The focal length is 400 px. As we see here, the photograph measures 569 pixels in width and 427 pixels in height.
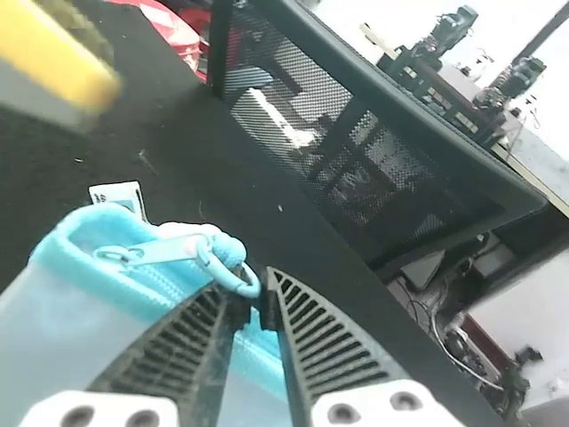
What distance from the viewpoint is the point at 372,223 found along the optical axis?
1.764ft

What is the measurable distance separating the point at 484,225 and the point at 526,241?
1.028m

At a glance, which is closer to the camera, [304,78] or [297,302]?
[297,302]

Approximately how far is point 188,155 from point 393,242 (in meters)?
0.291

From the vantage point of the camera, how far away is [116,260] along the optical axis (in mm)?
131

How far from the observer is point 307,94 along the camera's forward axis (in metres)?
0.491

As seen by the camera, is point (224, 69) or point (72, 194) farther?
point (224, 69)

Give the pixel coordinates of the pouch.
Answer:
(72,338)

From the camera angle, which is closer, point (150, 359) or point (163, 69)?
point (150, 359)

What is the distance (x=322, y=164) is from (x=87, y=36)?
324 millimetres

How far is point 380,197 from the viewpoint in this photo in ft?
1.686

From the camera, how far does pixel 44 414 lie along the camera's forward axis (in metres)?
0.071

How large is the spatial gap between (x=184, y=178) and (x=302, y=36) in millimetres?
205

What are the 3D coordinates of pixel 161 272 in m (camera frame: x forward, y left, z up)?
(0.138, 0.045, -0.020)

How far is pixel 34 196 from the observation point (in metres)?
0.326

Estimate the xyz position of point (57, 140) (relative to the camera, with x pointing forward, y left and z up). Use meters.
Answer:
(0.367, 0.214, 0.067)

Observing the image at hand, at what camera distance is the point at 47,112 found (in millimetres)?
382

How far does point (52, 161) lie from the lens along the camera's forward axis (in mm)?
352
